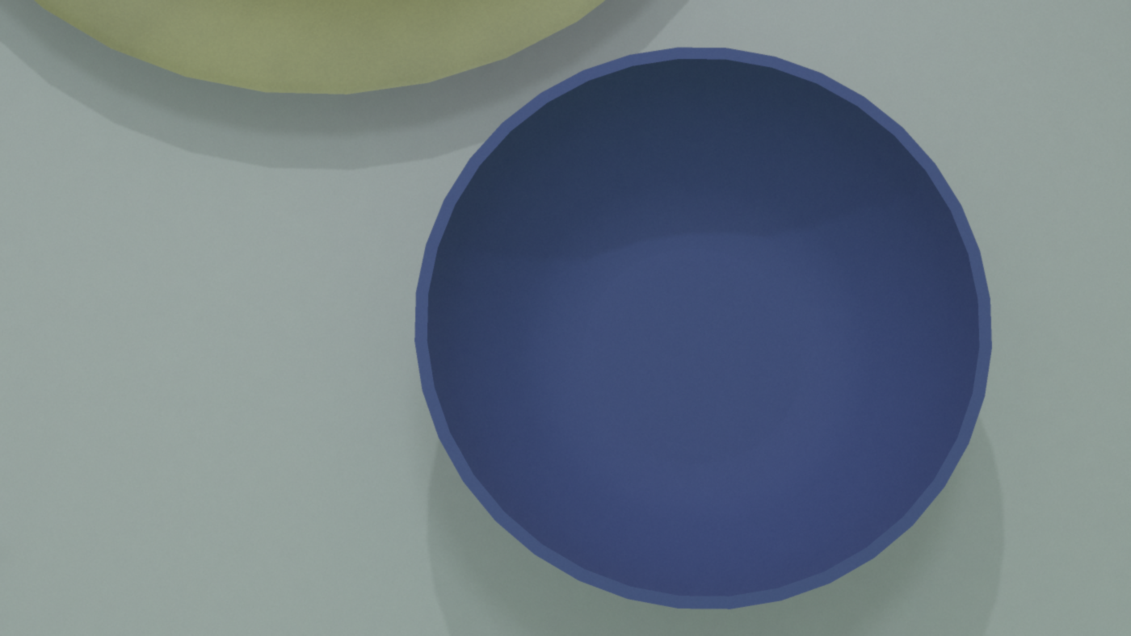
The Euclidean distance from the surface at column 266, row 257 to the bowl at column 703, row 328 measures 115 millimetres.
The picture puts the surface at column 266, row 257 at a depth of 588 millimetres.
The camera is separated from the surface at column 1009, row 500 by 575 millimetres.
The segment joining the surface at column 905, row 353 and the surface at column 409, row 228 has a length of 132 millimetres.
Measured point to point, the surface at column 372, row 219 and the surface at column 688, row 114 are 88 millimetres apart.
The estimated distance from the surface at column 1009, row 500 to the surface at column 102, row 571 is 230 millimetres.
The surface at column 372, row 219 has a depth from the camera of 591 millimetres.
